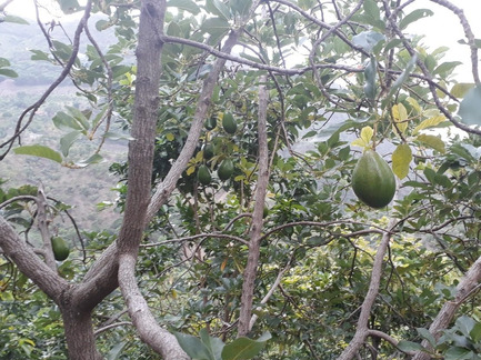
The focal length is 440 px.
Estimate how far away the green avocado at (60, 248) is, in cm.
144.0
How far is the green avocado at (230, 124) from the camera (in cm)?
176.7
